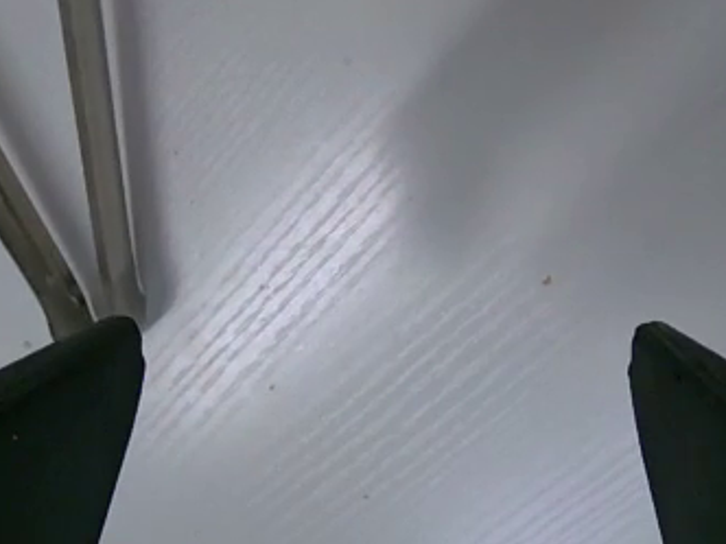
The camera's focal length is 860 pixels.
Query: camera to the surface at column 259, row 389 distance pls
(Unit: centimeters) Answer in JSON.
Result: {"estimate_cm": 27.6}
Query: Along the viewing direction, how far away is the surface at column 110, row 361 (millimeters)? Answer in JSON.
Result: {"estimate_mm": 140}
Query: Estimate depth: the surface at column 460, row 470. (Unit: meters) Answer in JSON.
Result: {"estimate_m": 0.267}
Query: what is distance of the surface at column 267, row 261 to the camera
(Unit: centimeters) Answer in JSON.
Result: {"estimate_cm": 26.2}
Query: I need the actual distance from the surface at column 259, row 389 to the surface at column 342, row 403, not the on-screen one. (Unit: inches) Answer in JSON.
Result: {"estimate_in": 1.1}
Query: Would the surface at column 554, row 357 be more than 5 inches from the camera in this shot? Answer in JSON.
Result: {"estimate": true}
